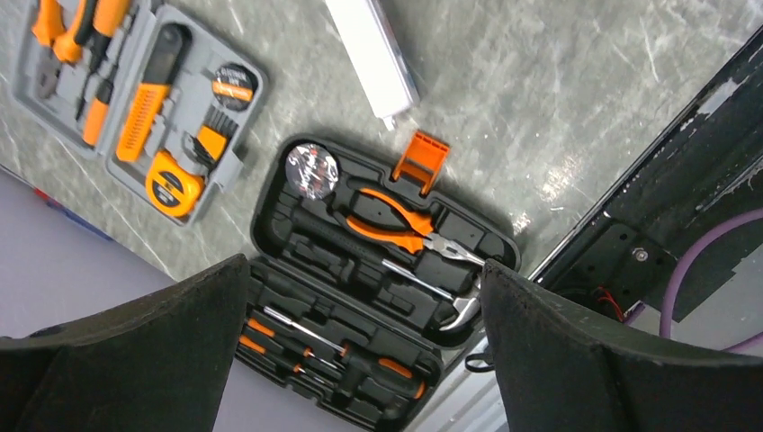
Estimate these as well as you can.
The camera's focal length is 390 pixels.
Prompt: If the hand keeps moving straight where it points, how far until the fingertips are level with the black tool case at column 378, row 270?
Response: 138 millimeters along the approach axis.

